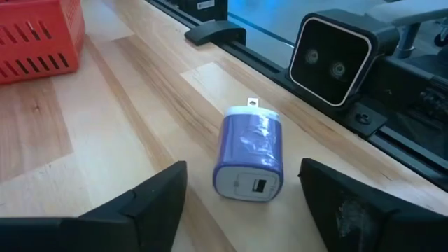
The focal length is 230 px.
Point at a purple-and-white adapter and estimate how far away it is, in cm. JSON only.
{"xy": [248, 172], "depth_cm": 9.0}
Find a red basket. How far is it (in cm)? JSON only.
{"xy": [43, 26], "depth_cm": 15.6}
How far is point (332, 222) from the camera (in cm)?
8.0
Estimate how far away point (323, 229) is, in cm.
8.7
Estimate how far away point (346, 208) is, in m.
0.07
